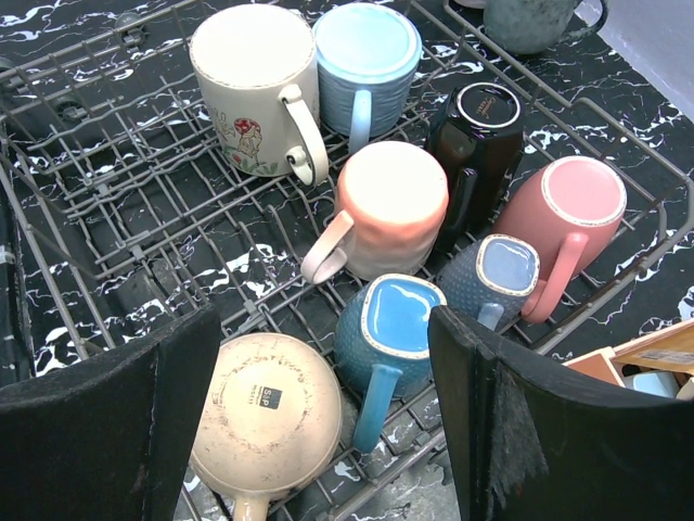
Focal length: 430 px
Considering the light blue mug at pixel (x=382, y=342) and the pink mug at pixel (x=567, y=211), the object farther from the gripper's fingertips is the pink mug.
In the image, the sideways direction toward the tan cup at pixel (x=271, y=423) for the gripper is left.
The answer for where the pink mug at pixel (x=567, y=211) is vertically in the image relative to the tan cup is up.
